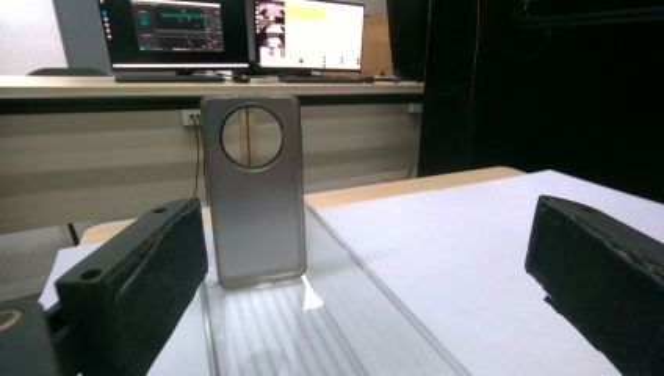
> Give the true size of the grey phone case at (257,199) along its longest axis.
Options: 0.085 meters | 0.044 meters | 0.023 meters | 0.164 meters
0.164 meters
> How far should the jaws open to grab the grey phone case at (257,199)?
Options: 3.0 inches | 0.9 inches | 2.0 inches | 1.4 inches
3.0 inches
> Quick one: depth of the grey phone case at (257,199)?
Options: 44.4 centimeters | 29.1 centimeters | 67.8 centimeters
29.1 centimeters
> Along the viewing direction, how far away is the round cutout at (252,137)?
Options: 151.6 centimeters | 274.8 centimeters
151.6 centimeters
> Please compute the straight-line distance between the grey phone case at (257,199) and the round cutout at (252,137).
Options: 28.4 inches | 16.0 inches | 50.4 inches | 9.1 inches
50.4 inches
